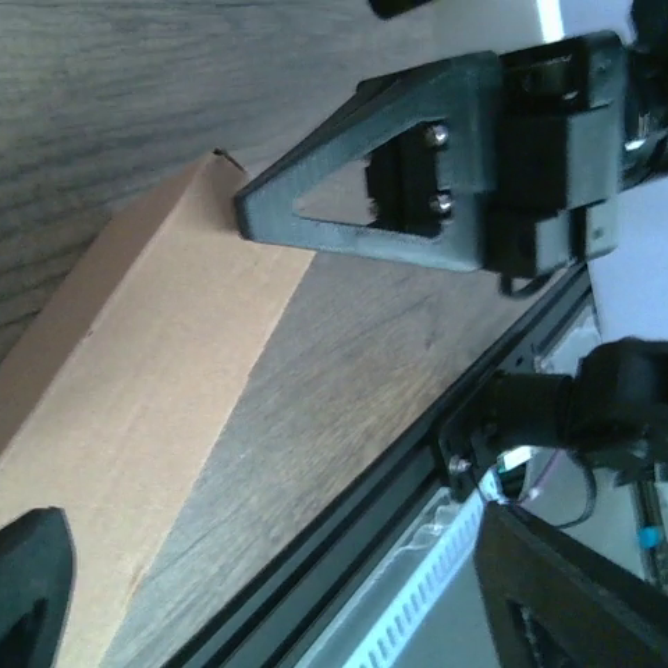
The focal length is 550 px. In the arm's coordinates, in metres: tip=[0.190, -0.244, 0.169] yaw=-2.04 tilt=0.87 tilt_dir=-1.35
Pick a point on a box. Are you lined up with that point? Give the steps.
Box: pixel (96, 420)
Spot straight below the gripper: (100, 484)
Offset right in the image ≈ 0.000 m
Offset up in the image ≈ 0.017 m
Image right, in the arm's axes = (cos(yaw), sin(yaw)) = (cos(-2.04), sin(-2.04)) = (-0.452, -0.892)
Image up, in the arm's axes = (-sin(yaw), cos(yaw)) = (0.892, -0.452)
Move = offset right × image right + offset up × image up = 0.000 × (-0.452, -0.892) + 0.017 × (0.892, -0.452) = (0.015, -0.008) m
New position = tip + move = (0.190, -0.244) + (0.015, -0.008) = (0.205, -0.252) m
Length of the move = √(0.015² + (-0.008)²) = 0.017 m
Lined up (within 0.02 m)? 0.017 < 0.02, so yes
